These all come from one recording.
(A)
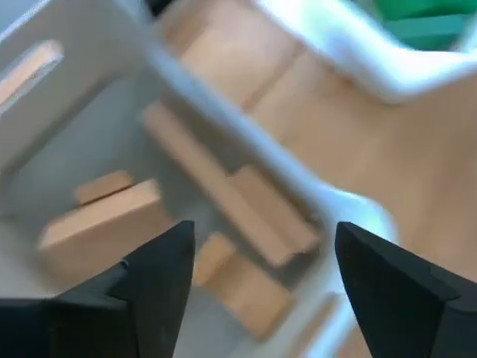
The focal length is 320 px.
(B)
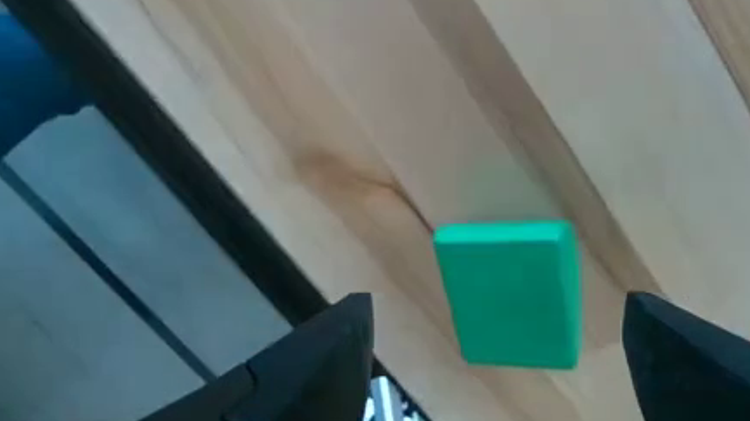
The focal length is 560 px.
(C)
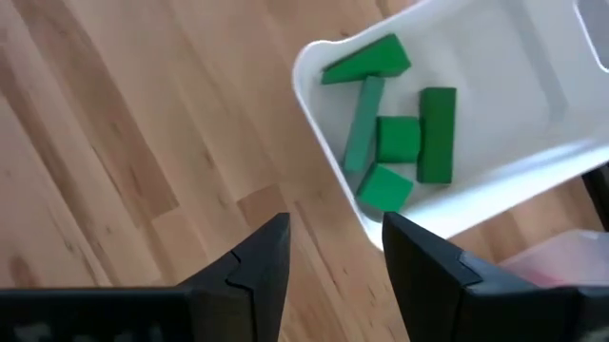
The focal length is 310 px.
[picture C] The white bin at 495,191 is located 0.154 m from the end effector's fingertips.
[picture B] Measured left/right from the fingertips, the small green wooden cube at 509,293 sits 0.005 m right.
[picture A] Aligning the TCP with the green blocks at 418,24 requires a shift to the right.
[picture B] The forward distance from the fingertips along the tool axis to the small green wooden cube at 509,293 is 0.037 m.
